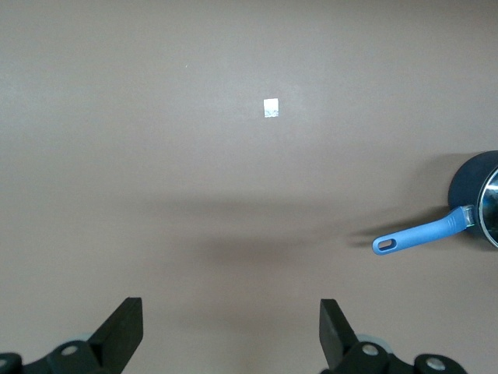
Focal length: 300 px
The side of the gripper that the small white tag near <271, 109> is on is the right.
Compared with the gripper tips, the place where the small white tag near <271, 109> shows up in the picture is higher.
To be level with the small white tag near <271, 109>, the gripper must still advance 371 millimetres.
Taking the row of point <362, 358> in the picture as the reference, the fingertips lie above it.
